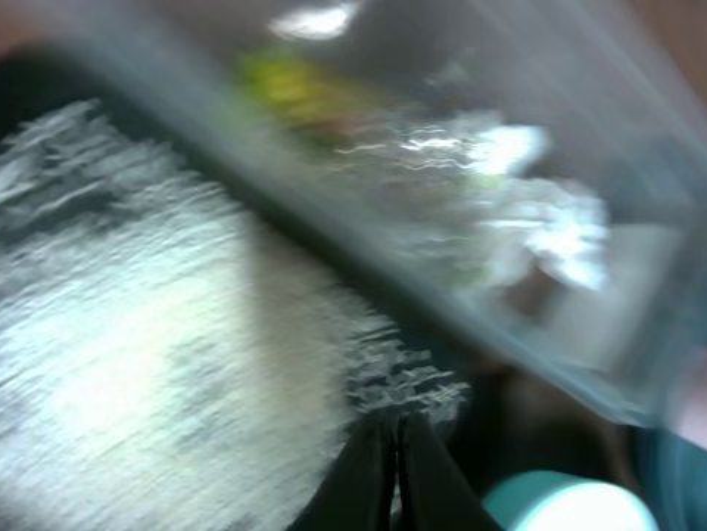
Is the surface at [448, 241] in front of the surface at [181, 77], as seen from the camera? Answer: no
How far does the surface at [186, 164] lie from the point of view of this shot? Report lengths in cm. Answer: Its depth is about 22.9 centimeters.
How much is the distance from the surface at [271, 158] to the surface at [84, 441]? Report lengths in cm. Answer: Just about 15.2 centimeters.
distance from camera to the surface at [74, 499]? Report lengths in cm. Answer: It's 21.4 centimeters away.
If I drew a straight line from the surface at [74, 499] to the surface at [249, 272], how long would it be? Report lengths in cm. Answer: Looks like 12.2 centimeters.
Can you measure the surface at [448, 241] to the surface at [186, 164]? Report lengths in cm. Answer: My estimate is 14.2 centimeters.
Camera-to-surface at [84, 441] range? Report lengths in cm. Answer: I'd estimate 21.5 centimeters.
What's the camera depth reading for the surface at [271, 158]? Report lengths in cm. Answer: The camera is 24.2 centimeters from the surface at [271, 158].
